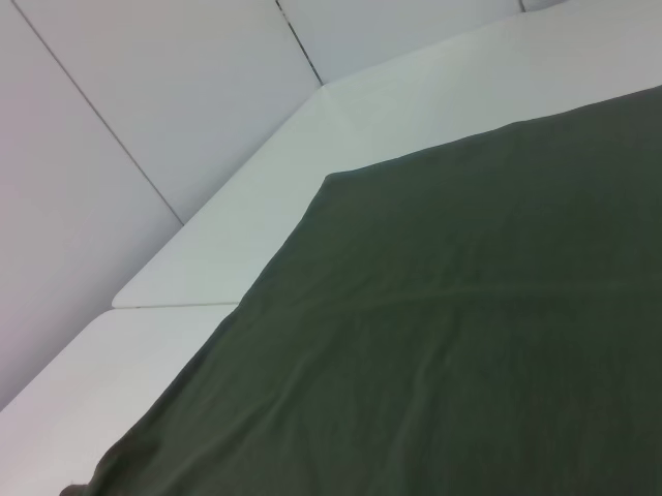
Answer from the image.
State how much farther from the camera the spot at [46, 407] is than the spot at [516, 455]. Give it in centimetres.
Answer: 34.9
State how much farther from the camera the spot at [261, 217] is than the spot at [269, 323]. Give it in centimetres.
Answer: 23.4
State how much farther from the camera the spot at [505, 18] is than the spot at [557, 45]. Give it in centimetres.
Answer: 17.5
